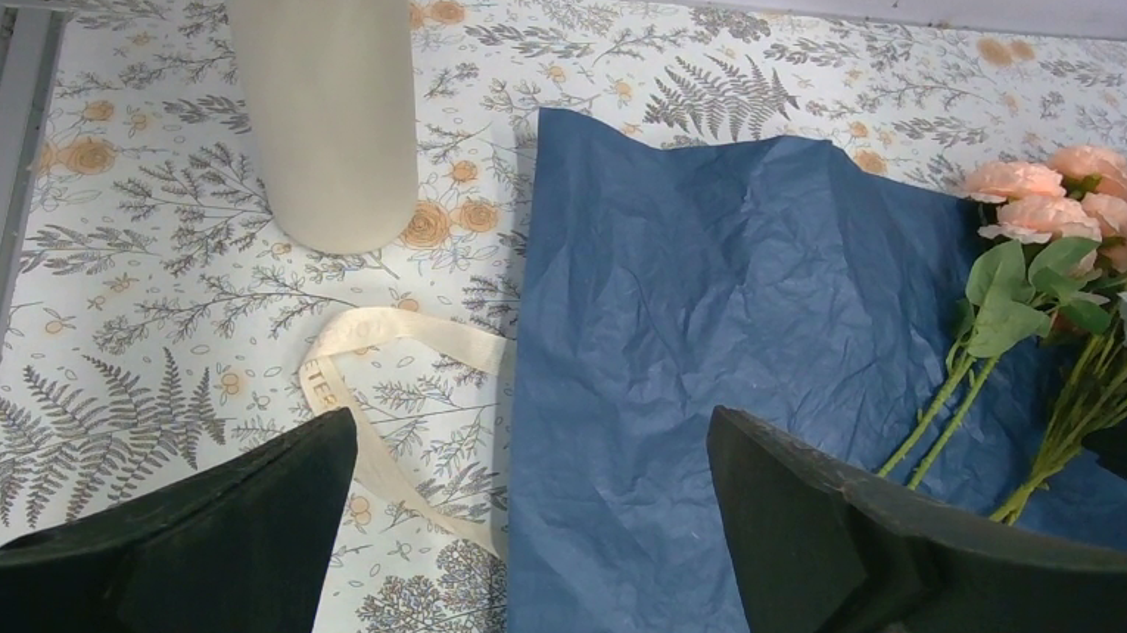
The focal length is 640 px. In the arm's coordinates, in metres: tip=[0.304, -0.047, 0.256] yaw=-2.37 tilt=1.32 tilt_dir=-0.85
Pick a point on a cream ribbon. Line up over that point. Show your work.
Cream ribbon: at (360, 329)
Going straight down, the gripper lands at: (454, 550)
Error right in the image ≈ -0.065 m
Error up in the image ≈ 0.124 m
Image right, in the arm's axes = (cos(yaw), sin(yaw)) = (cos(-2.37), sin(-2.37)) = (-0.717, -0.697)
Image up, in the arm's axes = (-sin(yaw), cos(yaw)) = (0.697, -0.717)
Move = error right × image right + error up × image up = -0.065 × (-0.717, -0.697) + 0.124 × (0.697, -0.717) = (0.133, -0.044) m
Goal = tip + move = (0.304, -0.047) + (0.133, -0.044) = (0.437, -0.091) m
Distance to move = √(0.133² + (-0.044)²) = 0.140 m
Lined up already (within 0.02 m)? 0.140 ≥ 0.02, so no
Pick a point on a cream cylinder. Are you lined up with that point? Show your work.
Cream cylinder: at (321, 34)
Going straight down, the gripper lands at: (454, 550)
Error right in the image ≈ -0.080 m
Error up in the image ≈ 0.186 m
Image right, in the arm's axes = (cos(yaw), sin(yaw)) = (cos(-2.37), sin(-2.37)) = (-0.717, -0.697)
Image up, in the arm's axes = (-sin(yaw), cos(yaw)) = (0.697, -0.717)
Move = error right × image right + error up × image up = -0.080 × (-0.717, -0.697) + 0.186 × (0.697, -0.717) = (0.187, -0.078) m
Goal = tip + move = (0.304, -0.047) + (0.187, -0.078) = (0.491, -0.125) m
Distance to move = √(0.187² + (-0.078)²) = 0.203 m
Lined up (within 0.02 m)? 0.203 ≥ 0.02, so no
